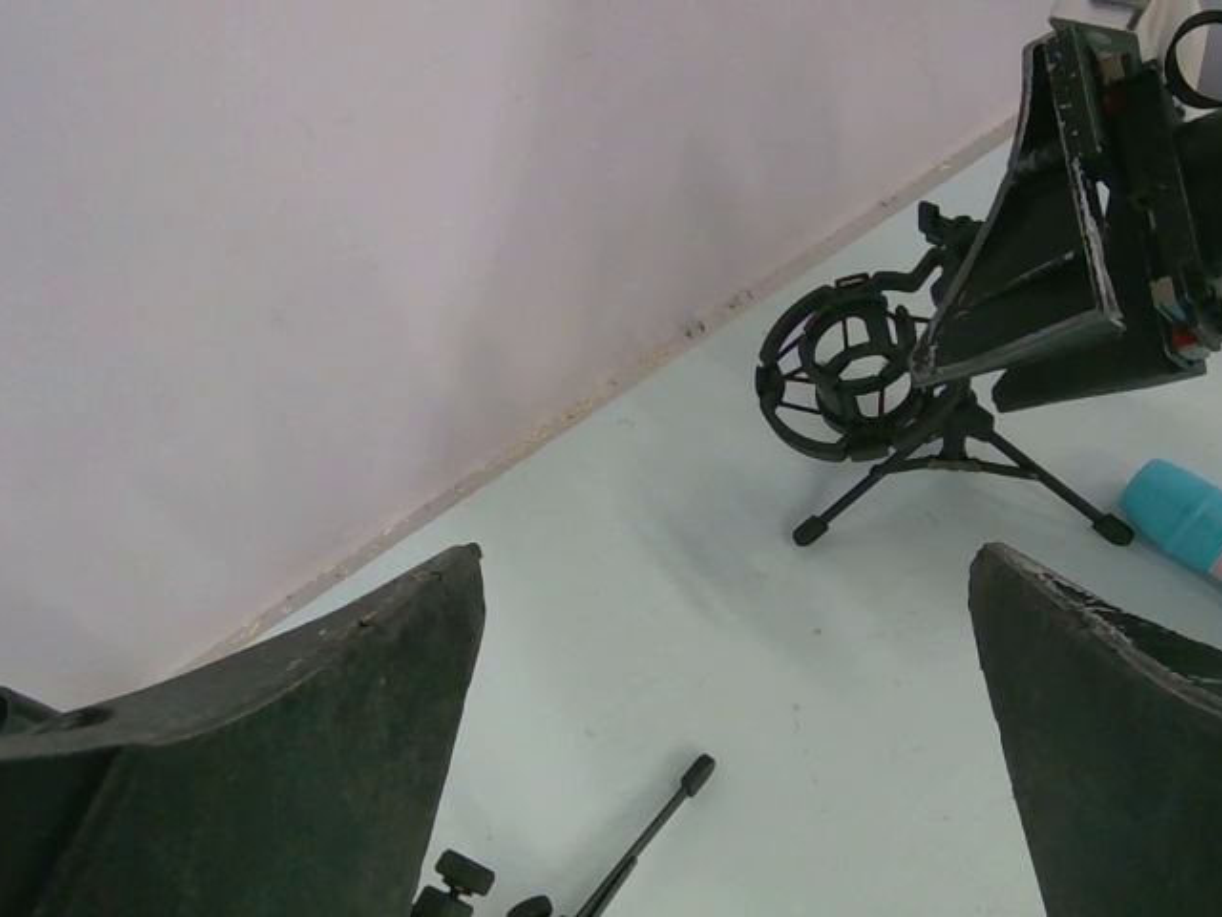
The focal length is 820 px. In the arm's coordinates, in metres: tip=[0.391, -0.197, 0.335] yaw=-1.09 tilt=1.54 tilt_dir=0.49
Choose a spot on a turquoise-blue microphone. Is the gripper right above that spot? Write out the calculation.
Turquoise-blue microphone: pixel (1186, 516)
Going straight down, the gripper lands at: (857, 901)
Error right in the image ≈ 0.202 m
Error up in the image ≈ 0.179 m
Image right, in the arm's axes = (cos(yaw), sin(yaw)) = (cos(-1.09), sin(-1.09)) = (0.462, -0.887)
Image up, in the arm's axes = (-sin(yaw), cos(yaw)) = (0.887, 0.462)
Move = error right × image right + error up × image up = 0.202 × (0.462, -0.887) + 0.179 × (0.887, 0.462) = (0.252, -0.096) m
New position = tip + move = (0.391, -0.197) + (0.252, -0.096) = (0.643, -0.293) m
Distance to move = √(0.252² + (-0.096)²) = 0.270 m
Lined up (within 0.02 m)? 0.270 ≥ 0.02, so no
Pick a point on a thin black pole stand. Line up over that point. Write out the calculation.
Thin black pole stand: pixel (969, 425)
Going straight down, the gripper lands at: (857, 901)
Error right in the image ≈ 0.091 m
Error up in the image ≈ 0.240 m
Image right, in the arm's axes = (cos(yaw), sin(yaw)) = (cos(-1.09), sin(-1.09)) = (0.462, -0.887)
Image up, in the arm's axes = (-sin(yaw), cos(yaw)) = (0.887, 0.462)
Move = error right × image right + error up × image up = 0.091 × (0.462, -0.887) + 0.240 × (0.887, 0.462) = (0.255, 0.030) m
New position = tip + move = (0.391, -0.197) + (0.255, 0.030) = (0.646, -0.167) m
Distance to move = √(0.255² + 0.030²) = 0.257 m
Lined up already (within 0.02 m)? 0.257 ≥ 0.02, so no
